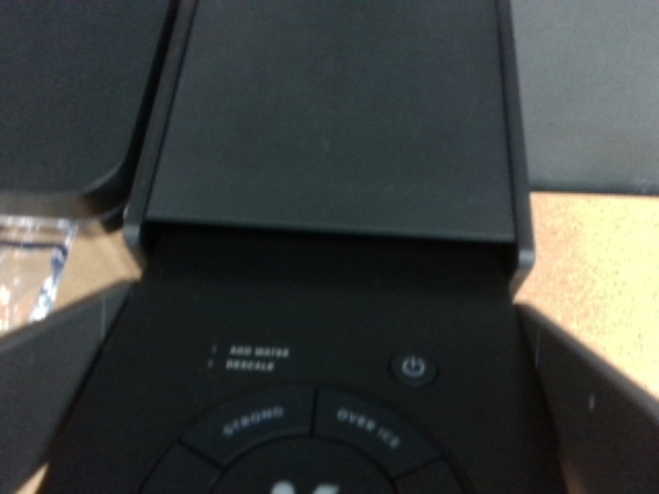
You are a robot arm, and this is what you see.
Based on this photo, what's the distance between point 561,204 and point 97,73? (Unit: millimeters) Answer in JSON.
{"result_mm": 425}

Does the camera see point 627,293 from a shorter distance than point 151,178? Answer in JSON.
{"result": false}

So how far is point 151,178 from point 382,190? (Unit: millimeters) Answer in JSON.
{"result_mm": 65}

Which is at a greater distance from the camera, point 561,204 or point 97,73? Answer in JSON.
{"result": "point 561,204"}

